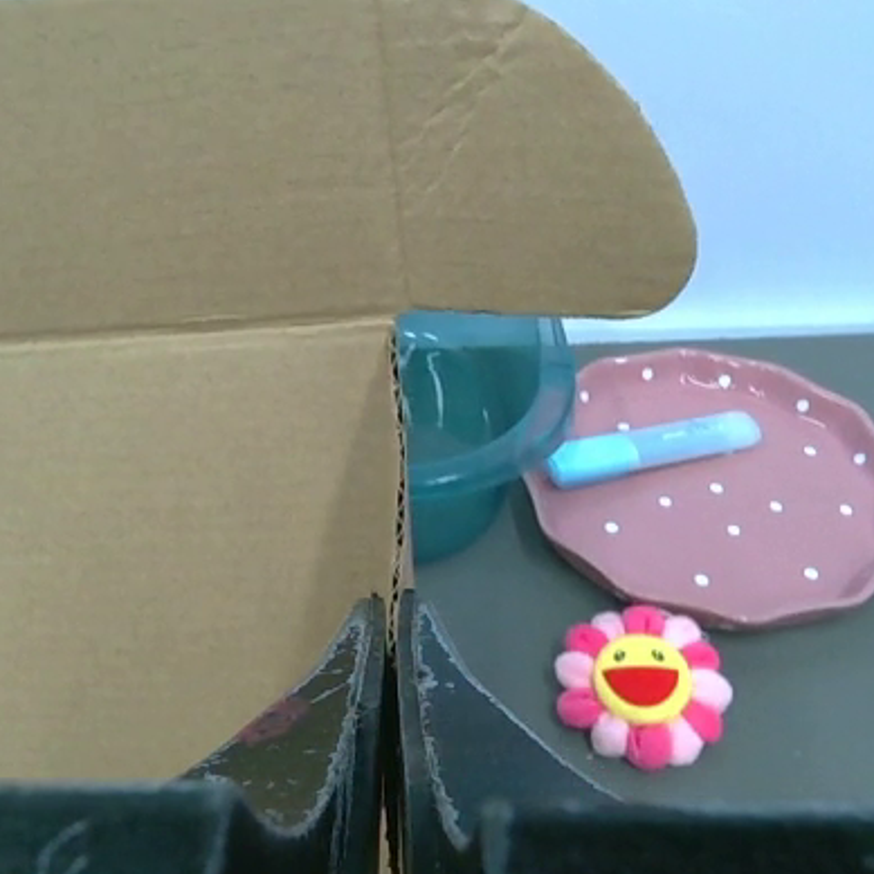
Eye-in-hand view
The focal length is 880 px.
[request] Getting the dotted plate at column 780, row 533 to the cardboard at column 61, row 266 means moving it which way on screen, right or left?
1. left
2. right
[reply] 1.
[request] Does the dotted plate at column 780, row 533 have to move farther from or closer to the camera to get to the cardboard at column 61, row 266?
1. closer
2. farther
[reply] 1.
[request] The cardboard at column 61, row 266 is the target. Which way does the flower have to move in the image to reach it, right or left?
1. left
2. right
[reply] 1.
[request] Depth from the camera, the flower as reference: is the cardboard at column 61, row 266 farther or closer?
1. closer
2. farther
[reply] 1.
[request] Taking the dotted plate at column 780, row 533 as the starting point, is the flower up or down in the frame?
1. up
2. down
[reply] 2.
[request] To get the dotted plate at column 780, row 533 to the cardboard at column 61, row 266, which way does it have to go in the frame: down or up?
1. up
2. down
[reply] 1.
